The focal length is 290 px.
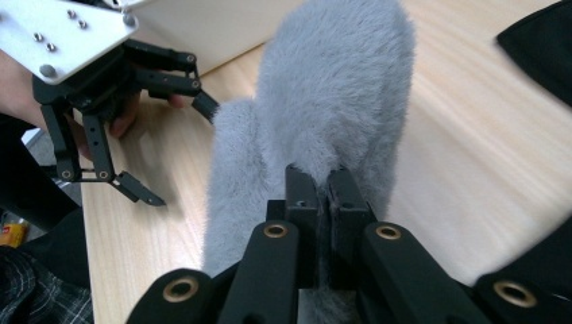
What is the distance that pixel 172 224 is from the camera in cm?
23.2

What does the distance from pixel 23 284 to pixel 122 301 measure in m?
0.177

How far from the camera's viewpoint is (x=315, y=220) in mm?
77

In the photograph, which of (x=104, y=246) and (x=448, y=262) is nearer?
(x=448, y=262)

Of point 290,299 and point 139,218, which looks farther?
point 139,218

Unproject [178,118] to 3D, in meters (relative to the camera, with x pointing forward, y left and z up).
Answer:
(0.292, 0.107, 0.043)

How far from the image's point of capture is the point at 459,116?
22.2 cm

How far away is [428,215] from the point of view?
19.2 centimetres

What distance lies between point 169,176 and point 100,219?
6.8 centimetres

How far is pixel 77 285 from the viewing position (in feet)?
0.942

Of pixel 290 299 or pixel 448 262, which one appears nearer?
pixel 290 299

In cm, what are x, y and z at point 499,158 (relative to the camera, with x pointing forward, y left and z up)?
(20.0, -14.7, 0.2)

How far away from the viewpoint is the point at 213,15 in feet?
0.893

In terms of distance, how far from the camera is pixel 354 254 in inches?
3.00

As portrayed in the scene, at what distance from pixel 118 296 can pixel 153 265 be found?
3.1cm

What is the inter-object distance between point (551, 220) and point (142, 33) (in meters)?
0.328

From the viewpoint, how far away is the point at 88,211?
0.259 metres
